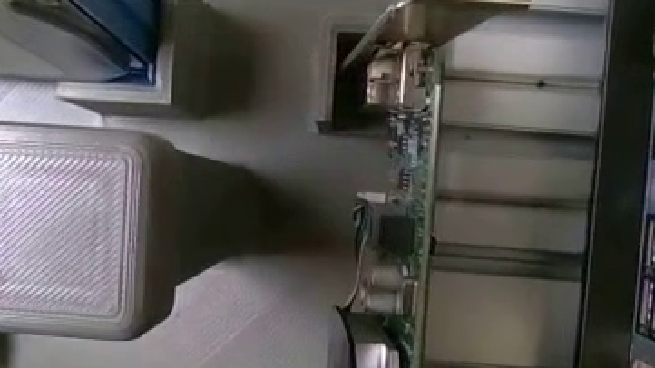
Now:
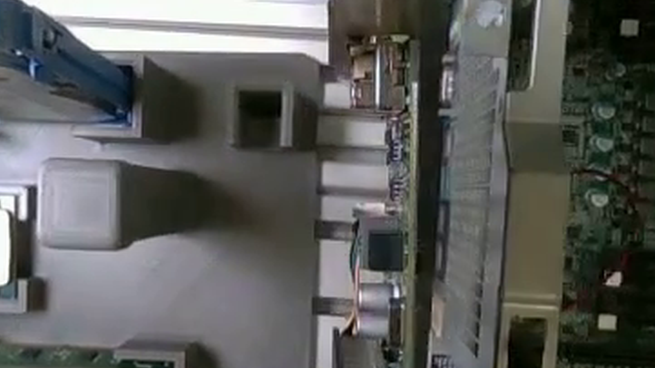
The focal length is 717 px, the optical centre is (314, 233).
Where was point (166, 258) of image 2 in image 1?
[200, 297]
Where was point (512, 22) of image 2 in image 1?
out of view
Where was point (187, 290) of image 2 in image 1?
[231, 350]
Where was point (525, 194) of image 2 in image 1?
out of view
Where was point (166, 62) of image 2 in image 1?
out of view
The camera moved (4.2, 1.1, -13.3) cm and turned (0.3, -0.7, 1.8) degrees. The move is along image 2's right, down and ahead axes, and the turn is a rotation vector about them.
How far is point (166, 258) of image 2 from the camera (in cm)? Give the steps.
In image 1: (200, 297)
Lens distortion: small
Without the rotation = (200, 297) rotated by (-0.3, 0.7, -1.8) degrees = (211, 304)
Shift in y = 304 - 258 = 46 px
Pixels from centre = 304 - 233 = 71 px
Depth = (focal length * move down - pixels from centre * move ahead) / shift = (717 * 1.1 - 71 * (-13.3)) / 46 = (788.7 - (-944.3)) / 46 = 1733 / 46 = 37.7 cm
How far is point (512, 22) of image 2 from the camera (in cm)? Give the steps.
In image 1: out of view, so can't triangulate
Depth by eye ~ 21.0 cm
